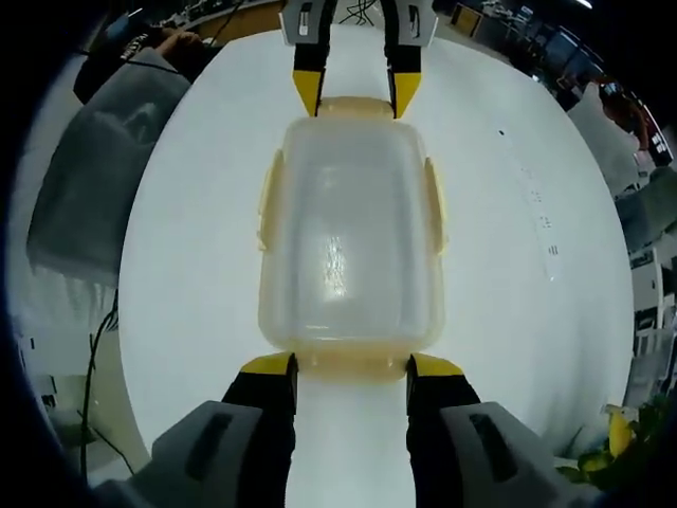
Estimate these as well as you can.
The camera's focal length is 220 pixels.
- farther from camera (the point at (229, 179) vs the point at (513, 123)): the point at (513, 123)
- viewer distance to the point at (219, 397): 160 mm
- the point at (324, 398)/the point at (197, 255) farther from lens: the point at (197, 255)
